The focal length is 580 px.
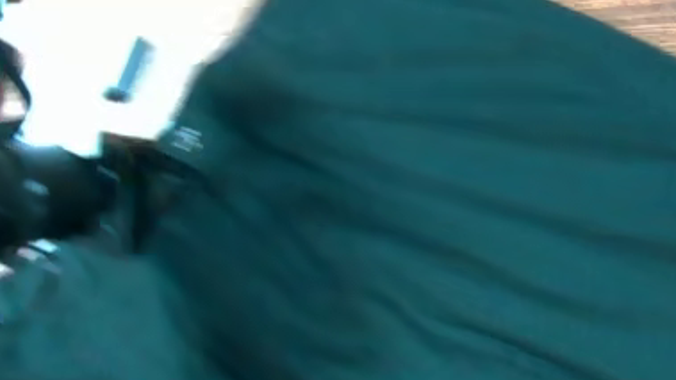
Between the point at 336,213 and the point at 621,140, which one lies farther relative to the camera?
the point at 336,213

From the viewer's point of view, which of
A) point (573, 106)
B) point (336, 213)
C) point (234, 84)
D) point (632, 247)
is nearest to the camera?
point (632, 247)

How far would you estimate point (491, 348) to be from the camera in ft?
1.125

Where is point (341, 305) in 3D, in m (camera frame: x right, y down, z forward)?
(0.003, 0.076, 0.379)

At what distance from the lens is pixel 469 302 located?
0.352m

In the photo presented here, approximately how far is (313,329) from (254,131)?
148 mm

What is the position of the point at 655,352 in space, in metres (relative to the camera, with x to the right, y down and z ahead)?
(0.183, 0.093, 0.312)

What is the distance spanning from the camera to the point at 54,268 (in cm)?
46.0

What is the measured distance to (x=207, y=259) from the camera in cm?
41.8

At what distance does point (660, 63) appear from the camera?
0.344m

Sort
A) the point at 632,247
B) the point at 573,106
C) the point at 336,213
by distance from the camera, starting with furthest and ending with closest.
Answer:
the point at 336,213 → the point at 573,106 → the point at 632,247

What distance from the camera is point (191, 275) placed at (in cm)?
41.9

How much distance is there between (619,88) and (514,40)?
0.247 ft

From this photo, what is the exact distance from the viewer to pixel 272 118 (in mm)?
425

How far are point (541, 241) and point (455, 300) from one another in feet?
0.211

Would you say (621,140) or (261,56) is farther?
(261,56)

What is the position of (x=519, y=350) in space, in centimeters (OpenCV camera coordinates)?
(11.0, 9.7, 33.7)

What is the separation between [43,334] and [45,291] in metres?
0.032

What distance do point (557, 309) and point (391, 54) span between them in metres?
0.204

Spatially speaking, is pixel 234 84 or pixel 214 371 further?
pixel 234 84

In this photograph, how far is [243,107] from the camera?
0.433 metres

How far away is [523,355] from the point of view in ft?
1.102

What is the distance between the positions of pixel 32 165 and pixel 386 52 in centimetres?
22.8
